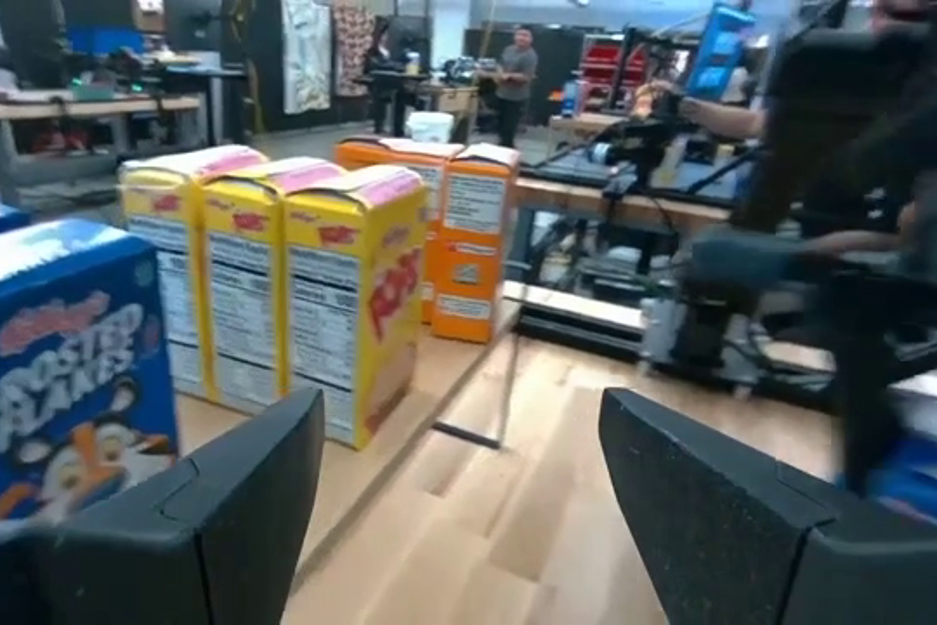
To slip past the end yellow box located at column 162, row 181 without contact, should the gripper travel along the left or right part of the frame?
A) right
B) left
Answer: A
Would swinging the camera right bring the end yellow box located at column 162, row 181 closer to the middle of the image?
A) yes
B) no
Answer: B
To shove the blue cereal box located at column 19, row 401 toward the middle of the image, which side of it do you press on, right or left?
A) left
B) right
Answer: A
